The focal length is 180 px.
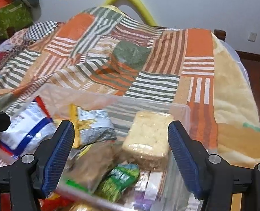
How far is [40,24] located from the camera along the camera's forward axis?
921 millimetres

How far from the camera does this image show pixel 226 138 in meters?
0.260

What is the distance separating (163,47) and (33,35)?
81.0 centimetres

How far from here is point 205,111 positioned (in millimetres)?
370

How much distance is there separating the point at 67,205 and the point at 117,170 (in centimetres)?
8.4

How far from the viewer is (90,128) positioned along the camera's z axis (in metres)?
0.242

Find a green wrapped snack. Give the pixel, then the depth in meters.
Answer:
(119,180), 0.198 meters

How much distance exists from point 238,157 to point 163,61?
0.404m

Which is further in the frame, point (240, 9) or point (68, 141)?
point (240, 9)

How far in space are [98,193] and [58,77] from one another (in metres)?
0.334

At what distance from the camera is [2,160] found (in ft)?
0.861

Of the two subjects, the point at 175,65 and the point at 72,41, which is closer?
the point at 175,65

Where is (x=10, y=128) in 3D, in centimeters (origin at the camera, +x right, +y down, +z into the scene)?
(-16.5, 3.7, 20.5)

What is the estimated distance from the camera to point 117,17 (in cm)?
73.3

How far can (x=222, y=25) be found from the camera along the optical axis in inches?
52.68

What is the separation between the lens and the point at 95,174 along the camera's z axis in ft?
0.647

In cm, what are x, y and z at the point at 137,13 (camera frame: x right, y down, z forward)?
(7.6, -78.5, 137.7)

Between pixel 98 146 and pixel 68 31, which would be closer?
pixel 98 146
